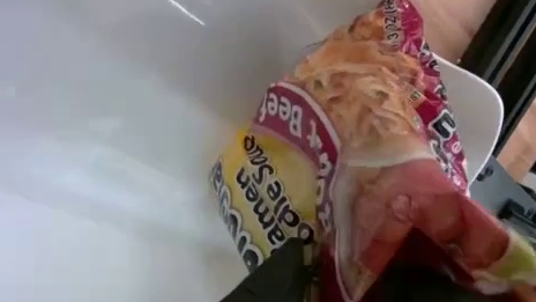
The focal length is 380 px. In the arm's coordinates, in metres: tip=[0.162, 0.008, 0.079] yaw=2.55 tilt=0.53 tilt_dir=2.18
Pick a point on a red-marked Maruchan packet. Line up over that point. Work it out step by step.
Red-marked Maruchan packet: pixel (340, 174)
Spot straight below the gripper: (236, 142)
Error right in the picture ≈ -0.003 m
Error up in the picture ≈ 0.027 m, ignoring height (the point only appears below the landing spot because of the viewpoint)
Picture right, in the arm's axes = (cos(yaw), sin(yaw)) = (cos(2.55), sin(2.55)) = (-0.830, 0.558)
Picture up, in the arm's axes = (-sin(yaw), cos(yaw)) = (-0.558, -0.830)
Move = error right · picture right + error up · picture up = -0.003 · (-0.830, 0.558) + 0.027 · (-0.558, -0.830) = (-0.013, -0.024) m
Goal = tip + move = (0.162, 0.008) + (-0.013, -0.024) = (0.149, -0.016) m
Distance to move = √((-0.013)² + (-0.024)²) = 0.027 m
Lined up before the move (within 0.02 m)? 0.027 ≥ 0.02, so no
